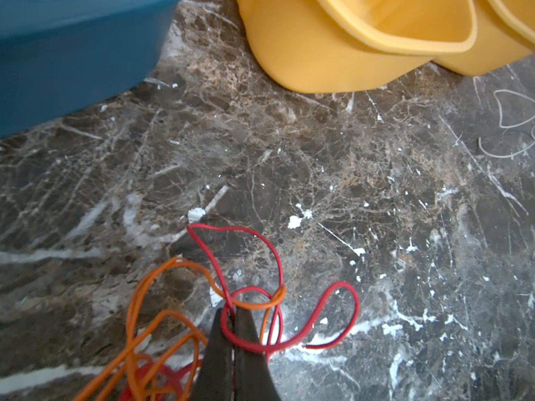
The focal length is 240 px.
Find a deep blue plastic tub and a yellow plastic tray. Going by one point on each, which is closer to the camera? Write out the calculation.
Deep blue plastic tub: at (14, 46), depth: about 5.5 cm
Yellow plastic tray: at (343, 28), depth: about 10.7 cm
Depths: 5.5 < 10.7
Closer to the camera: deep blue plastic tub
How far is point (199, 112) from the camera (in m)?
0.141
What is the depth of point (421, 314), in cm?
18.0
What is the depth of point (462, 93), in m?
0.283
